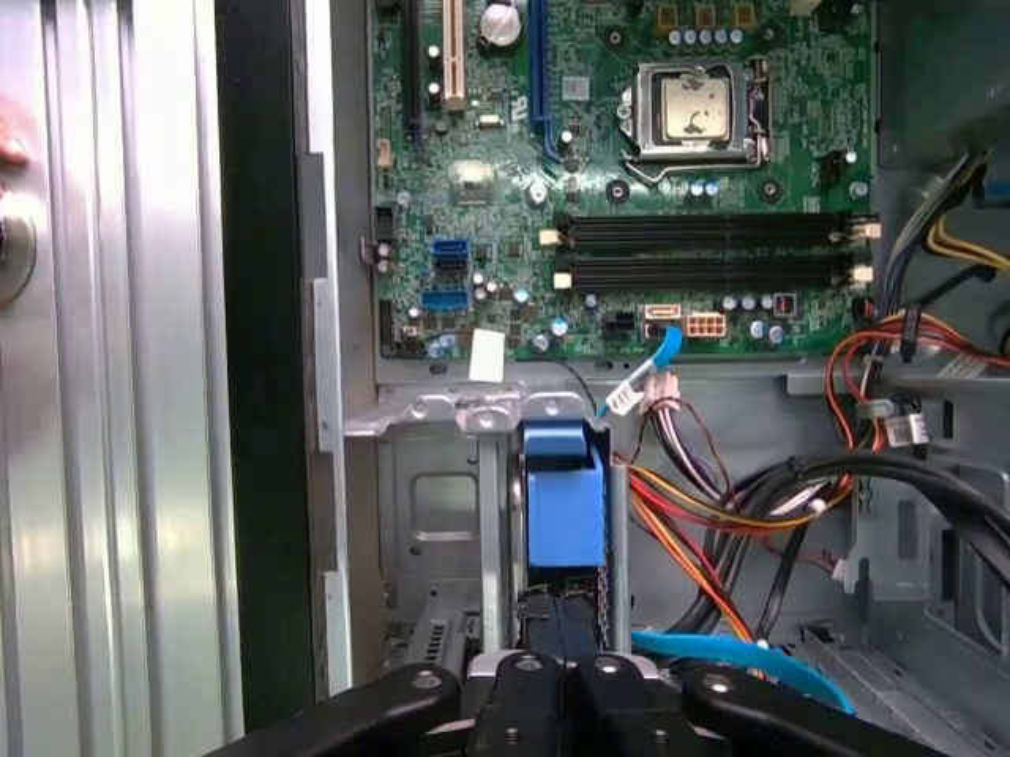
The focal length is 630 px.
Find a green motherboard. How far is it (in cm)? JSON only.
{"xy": [538, 220], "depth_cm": 31.5}
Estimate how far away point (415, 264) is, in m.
0.317
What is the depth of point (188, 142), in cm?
33.1
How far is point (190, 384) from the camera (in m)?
0.337
